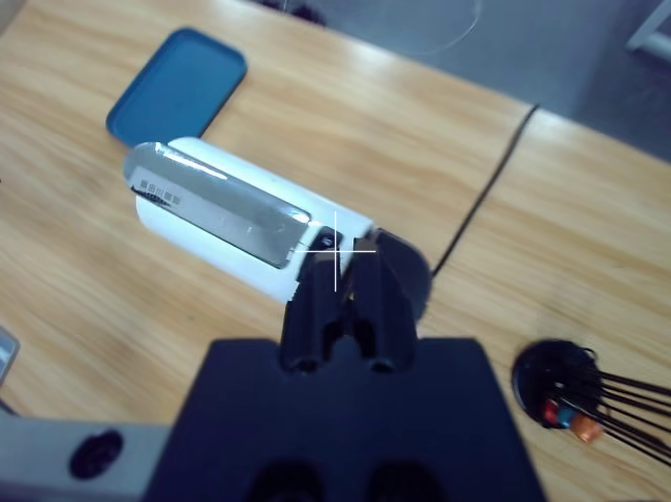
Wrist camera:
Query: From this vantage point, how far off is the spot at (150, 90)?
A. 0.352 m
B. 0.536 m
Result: B.
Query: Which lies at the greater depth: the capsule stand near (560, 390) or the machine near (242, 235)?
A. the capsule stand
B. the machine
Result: A.
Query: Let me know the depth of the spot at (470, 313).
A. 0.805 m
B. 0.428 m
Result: B.
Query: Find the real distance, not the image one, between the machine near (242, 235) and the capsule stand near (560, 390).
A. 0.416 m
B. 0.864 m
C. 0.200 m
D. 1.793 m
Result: A.
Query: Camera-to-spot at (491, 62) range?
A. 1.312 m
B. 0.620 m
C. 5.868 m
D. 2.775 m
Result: A.
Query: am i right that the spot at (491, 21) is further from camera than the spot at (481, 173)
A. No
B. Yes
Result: B.
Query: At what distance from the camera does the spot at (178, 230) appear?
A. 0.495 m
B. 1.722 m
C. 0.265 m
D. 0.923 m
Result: C.
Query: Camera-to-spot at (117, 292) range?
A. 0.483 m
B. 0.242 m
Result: A.
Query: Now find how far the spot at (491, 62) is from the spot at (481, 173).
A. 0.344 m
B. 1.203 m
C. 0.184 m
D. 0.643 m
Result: B.
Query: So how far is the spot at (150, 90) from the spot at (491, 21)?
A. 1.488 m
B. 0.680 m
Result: A.
